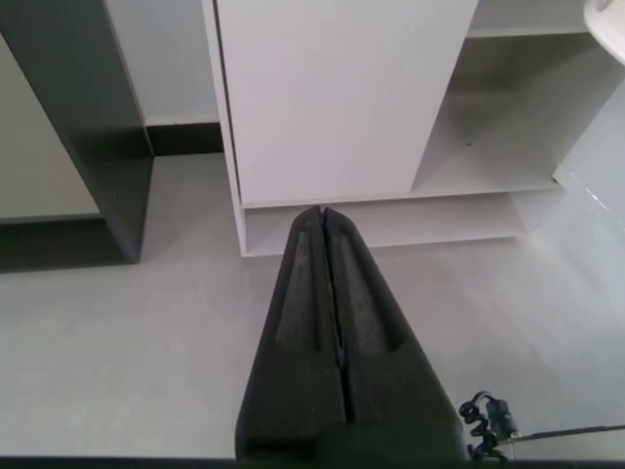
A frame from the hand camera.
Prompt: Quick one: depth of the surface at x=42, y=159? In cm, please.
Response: Maybe 42.9 cm.

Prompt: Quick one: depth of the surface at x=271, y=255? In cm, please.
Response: Maybe 62.8 cm.

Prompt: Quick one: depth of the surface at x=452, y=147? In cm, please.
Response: Maybe 60.2 cm.

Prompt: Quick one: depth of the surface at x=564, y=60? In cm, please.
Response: Maybe 54.5 cm.

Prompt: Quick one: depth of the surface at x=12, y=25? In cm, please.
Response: Maybe 32.8 cm.

